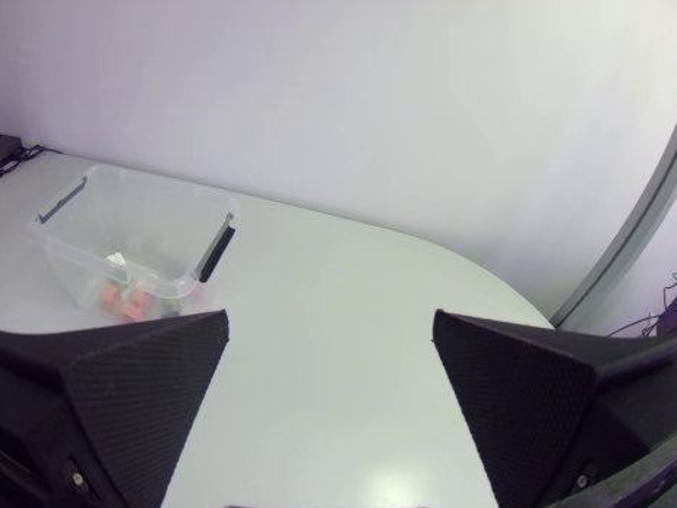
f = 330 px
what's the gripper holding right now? nothing, it's empty
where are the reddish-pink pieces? in the clear plastic bin
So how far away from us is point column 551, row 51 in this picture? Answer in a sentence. The range from the camera to point column 551, row 51 is 48.4 centimeters.
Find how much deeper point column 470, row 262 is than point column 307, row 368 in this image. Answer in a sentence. Subtracting the depth of point column 307, row 368 from that of point column 470, row 262 gives 29.4 centimeters.
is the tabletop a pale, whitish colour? yes, it is
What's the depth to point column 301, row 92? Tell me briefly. Point column 301, row 92 sits 61.4 centimeters from the camera.
